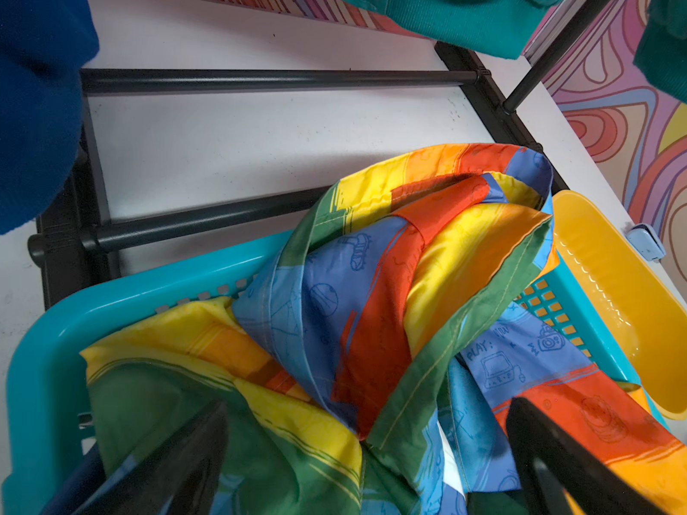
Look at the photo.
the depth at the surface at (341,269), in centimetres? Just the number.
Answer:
16.6
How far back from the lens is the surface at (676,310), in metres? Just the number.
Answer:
0.328
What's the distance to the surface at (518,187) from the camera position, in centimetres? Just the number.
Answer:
23.0
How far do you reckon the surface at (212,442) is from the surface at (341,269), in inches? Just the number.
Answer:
3.8
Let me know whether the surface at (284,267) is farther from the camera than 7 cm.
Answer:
yes
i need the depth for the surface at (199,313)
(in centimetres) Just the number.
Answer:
17.4
